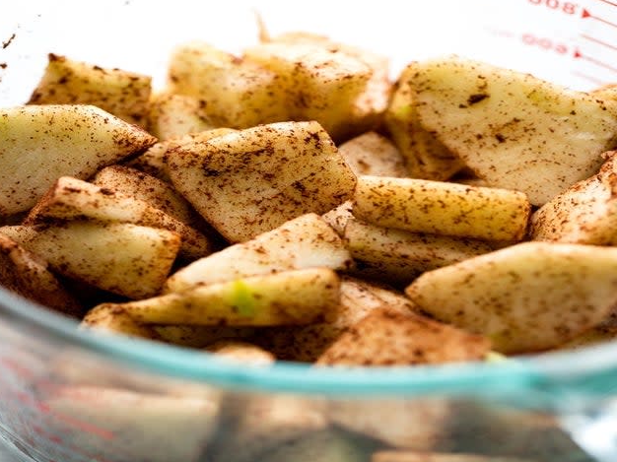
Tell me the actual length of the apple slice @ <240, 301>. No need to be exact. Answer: approximately 0.05 m
